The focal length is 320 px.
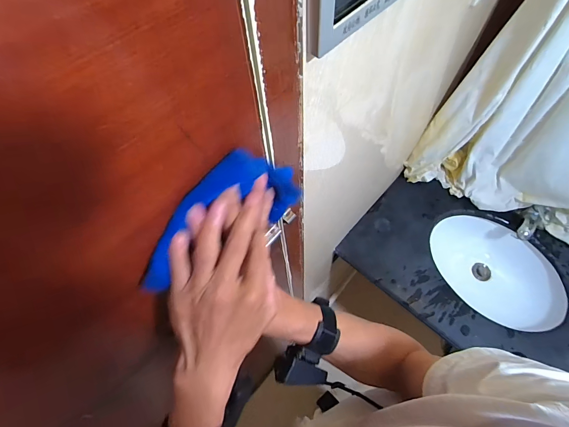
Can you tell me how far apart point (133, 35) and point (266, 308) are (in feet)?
0.827

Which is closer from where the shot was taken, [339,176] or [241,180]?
[241,180]

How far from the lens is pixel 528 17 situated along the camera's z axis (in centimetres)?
58.3

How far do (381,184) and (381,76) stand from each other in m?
0.358

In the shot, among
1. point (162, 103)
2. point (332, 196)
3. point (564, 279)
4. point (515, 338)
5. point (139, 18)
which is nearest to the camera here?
point (139, 18)

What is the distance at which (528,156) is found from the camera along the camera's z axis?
0.863 metres

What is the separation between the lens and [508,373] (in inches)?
10.93

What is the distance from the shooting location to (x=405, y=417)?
33.2cm

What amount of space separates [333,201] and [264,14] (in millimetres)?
1077

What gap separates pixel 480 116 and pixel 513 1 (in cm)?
24.3

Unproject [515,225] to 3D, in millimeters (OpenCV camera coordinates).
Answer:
(754, 39, 974)

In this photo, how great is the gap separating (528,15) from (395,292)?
70.0 centimetres

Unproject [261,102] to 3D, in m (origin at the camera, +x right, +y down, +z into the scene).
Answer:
(-0.018, -0.093, 0.270)

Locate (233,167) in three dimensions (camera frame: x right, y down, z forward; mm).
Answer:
(-44, -41, 287)

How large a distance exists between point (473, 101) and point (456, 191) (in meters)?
0.347

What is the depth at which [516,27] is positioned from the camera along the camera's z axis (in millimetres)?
613

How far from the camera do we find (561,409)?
21.4 cm

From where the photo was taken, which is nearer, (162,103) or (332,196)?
(162,103)

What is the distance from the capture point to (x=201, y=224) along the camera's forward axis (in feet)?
0.919

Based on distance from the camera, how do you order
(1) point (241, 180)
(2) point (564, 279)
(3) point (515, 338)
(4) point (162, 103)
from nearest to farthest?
(4) point (162, 103) < (1) point (241, 180) < (3) point (515, 338) < (2) point (564, 279)

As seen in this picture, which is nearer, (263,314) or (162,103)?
(162,103)

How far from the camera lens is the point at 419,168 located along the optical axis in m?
1.000

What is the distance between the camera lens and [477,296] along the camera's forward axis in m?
1.110
